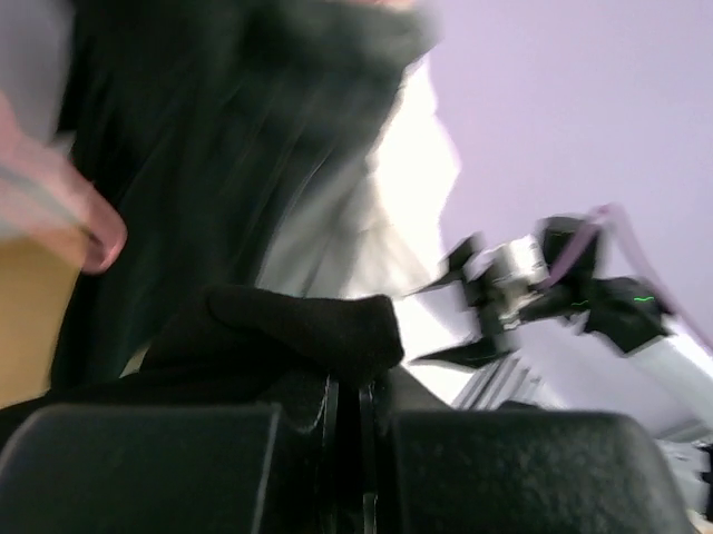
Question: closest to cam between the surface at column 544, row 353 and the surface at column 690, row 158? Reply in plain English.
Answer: Closer: the surface at column 690, row 158

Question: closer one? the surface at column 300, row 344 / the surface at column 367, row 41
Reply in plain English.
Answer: The surface at column 300, row 344, it seems.

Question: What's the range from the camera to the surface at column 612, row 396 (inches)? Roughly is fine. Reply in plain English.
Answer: It's 34 in away.

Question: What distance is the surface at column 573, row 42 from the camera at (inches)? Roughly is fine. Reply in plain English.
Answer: That's 27 in.

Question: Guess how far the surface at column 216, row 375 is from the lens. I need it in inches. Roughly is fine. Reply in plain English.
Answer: 5 in.

